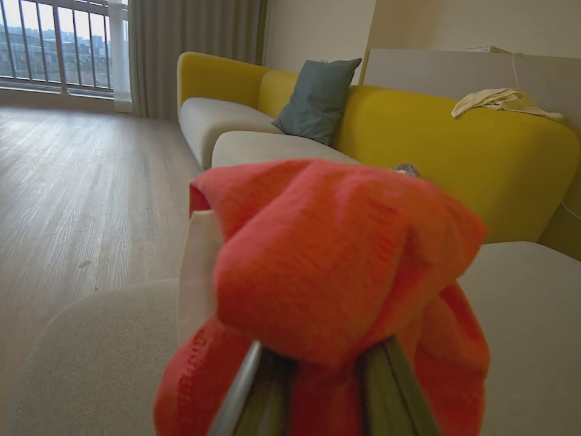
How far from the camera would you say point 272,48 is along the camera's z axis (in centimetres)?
313.4

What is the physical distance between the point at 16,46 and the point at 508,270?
373.9 cm

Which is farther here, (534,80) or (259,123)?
(259,123)

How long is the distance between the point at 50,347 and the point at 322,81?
4.832 ft

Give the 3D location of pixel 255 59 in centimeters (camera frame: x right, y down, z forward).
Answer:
(-37.4, -172.8, 333.0)

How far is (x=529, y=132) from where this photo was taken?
76.9cm

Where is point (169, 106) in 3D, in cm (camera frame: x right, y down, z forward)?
(-120.9, -112.8, 317.2)

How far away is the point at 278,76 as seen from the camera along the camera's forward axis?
2.23 m

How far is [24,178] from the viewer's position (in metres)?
1.46

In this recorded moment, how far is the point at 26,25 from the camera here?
2.59 meters

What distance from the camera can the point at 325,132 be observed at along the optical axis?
4.755 feet

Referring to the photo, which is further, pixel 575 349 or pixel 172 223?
pixel 172 223

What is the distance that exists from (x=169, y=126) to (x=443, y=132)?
249.2 centimetres

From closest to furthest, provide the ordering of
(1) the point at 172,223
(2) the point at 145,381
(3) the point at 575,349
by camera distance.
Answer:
(2) the point at 145,381
(3) the point at 575,349
(1) the point at 172,223

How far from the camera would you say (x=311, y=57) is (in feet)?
7.85

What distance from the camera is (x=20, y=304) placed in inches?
31.68

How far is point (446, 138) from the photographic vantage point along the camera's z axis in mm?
959

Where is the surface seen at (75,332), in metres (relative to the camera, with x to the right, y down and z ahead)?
(-0.227, 0.122, 0.340)

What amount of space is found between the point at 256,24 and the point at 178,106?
1394 mm

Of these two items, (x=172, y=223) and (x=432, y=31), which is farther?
(x=432, y=31)

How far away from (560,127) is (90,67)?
3.54 metres

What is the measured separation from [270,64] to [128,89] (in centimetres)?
140.0

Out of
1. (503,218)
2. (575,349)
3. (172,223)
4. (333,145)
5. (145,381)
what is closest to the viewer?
(145,381)
